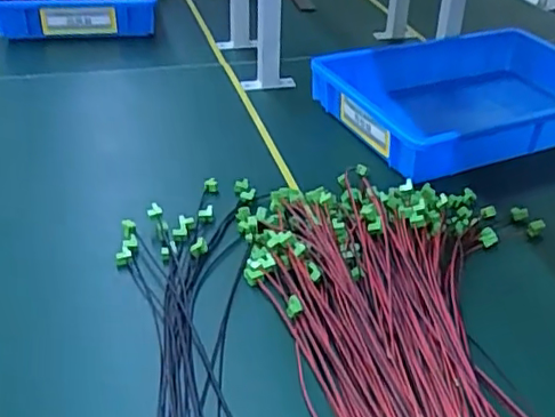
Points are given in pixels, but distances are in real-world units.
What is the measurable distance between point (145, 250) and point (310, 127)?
1.432 feet

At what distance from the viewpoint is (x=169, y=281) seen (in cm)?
67.4

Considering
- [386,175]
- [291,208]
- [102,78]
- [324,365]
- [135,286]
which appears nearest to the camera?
[324,365]

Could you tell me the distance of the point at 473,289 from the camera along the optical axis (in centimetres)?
69.7

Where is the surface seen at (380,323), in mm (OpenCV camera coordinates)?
(100, 112, 638)

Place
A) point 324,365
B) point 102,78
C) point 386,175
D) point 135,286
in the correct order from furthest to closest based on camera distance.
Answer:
point 102,78
point 386,175
point 135,286
point 324,365

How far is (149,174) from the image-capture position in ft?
3.449

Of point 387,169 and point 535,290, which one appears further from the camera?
point 387,169

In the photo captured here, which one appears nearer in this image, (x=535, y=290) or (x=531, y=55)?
(x=535, y=290)

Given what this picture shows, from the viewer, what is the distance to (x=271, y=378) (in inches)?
23.50

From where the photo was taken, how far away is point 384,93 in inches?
44.97

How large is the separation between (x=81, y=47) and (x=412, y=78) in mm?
558

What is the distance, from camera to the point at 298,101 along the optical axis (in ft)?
3.569

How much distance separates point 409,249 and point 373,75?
478 mm

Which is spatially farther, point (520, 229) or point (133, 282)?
point (520, 229)

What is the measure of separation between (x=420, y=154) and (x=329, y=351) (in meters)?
0.338

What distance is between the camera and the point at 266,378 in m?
0.597

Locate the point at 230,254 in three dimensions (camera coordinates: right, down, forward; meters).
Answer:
(-0.052, 0.051, 0.743)

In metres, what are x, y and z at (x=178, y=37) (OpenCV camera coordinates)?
(-0.163, -0.284, 1.100)

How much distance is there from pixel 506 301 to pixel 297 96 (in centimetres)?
53.8

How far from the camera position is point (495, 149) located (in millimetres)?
905

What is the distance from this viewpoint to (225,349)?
24.83 inches

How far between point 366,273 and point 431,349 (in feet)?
0.381
